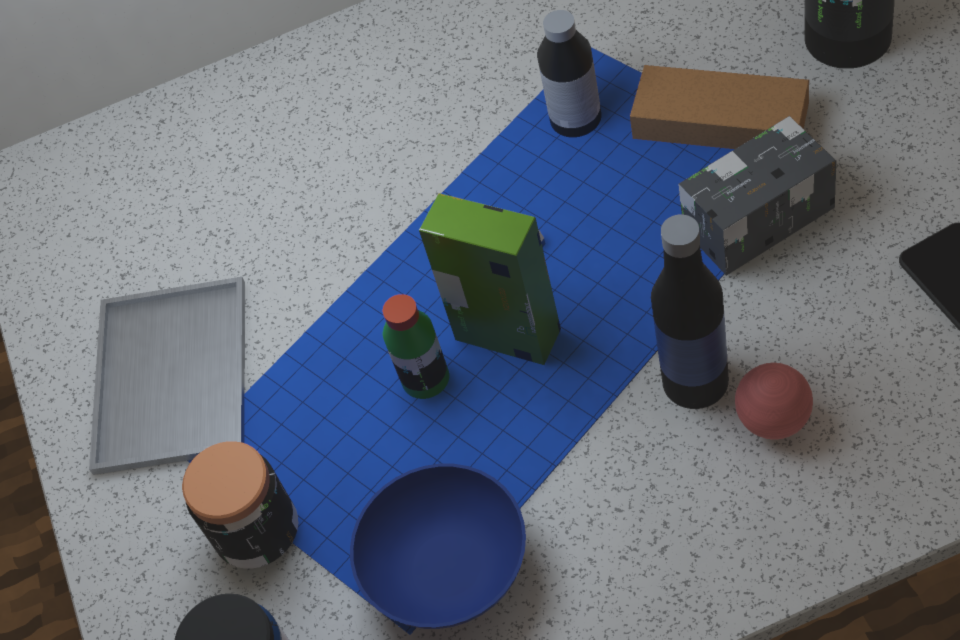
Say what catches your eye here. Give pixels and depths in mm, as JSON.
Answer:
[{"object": "jar", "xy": [240, 504], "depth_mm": 1324}, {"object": "bowl", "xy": [438, 546], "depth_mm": 1381}]

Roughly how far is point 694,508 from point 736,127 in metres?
0.396

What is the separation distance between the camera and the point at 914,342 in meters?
1.421

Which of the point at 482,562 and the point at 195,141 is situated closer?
the point at 482,562

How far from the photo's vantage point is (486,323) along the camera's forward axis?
4.745ft

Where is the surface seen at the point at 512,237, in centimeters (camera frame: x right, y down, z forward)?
(2.7, -6.9, 133.4)

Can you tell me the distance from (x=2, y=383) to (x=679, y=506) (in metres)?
1.682

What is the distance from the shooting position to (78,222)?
1664 millimetres

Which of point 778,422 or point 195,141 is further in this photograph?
point 195,141

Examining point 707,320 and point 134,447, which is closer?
point 707,320

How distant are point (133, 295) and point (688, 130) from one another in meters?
0.575

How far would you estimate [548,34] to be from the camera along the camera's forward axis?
151.1 centimetres

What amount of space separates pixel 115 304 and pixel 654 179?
0.551 m

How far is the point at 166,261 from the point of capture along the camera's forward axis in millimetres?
1616

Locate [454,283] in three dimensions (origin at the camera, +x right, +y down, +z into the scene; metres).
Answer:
(-0.023, -0.032, 1.408)

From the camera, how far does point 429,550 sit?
138.0cm

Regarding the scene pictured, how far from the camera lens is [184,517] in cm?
144.7

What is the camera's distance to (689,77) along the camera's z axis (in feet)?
5.197
